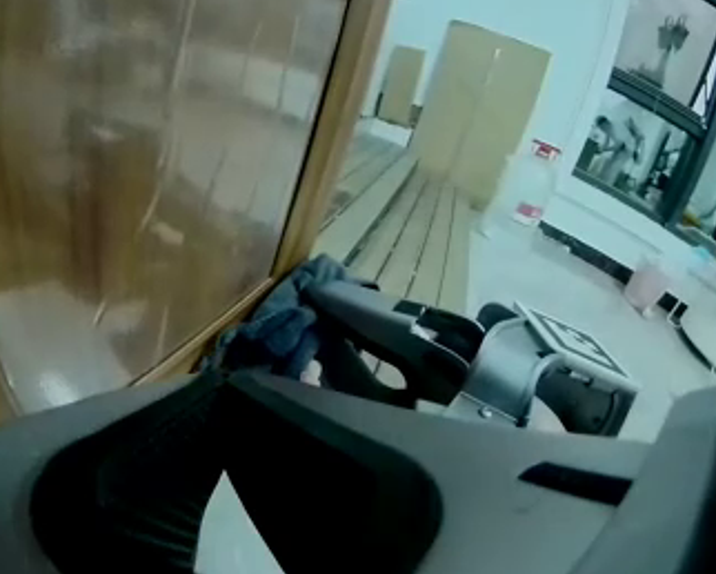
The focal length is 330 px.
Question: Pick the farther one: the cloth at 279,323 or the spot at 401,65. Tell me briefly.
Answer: The spot at 401,65.

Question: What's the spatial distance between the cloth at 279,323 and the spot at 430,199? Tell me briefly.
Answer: Straight line: 5.1 feet.

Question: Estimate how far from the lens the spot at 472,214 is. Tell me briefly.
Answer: 5.9 feet or so.

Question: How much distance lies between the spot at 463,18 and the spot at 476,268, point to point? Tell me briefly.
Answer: Roughly 4.9 feet in a straight line.

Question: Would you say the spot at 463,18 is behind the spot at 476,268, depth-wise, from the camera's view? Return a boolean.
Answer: True

